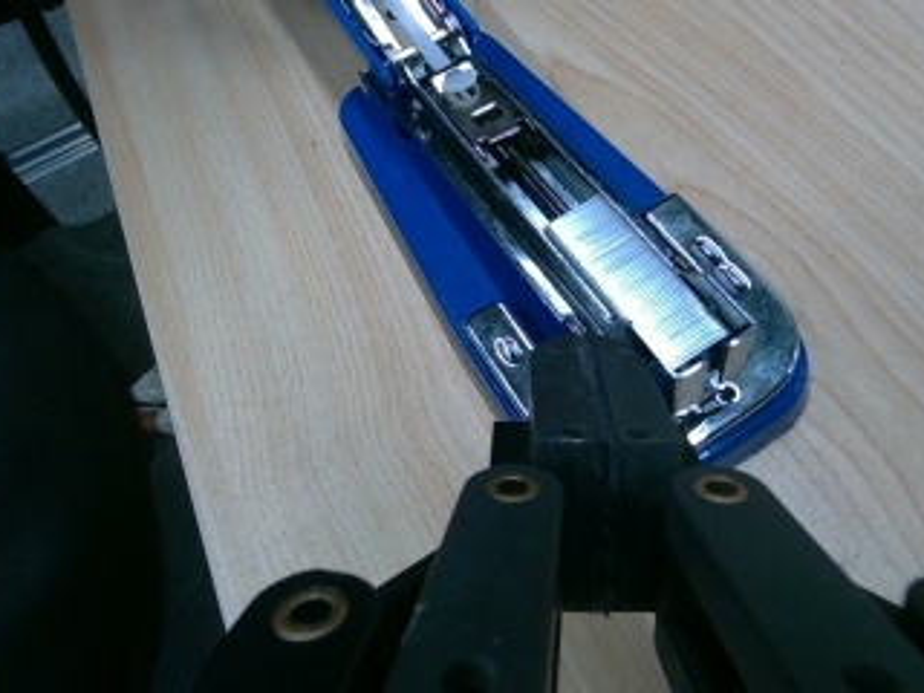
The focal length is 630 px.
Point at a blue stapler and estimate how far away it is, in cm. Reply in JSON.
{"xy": [555, 246], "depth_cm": 11.2}
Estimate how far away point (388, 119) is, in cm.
15.9
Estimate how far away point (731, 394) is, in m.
0.112
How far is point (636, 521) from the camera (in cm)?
7.6
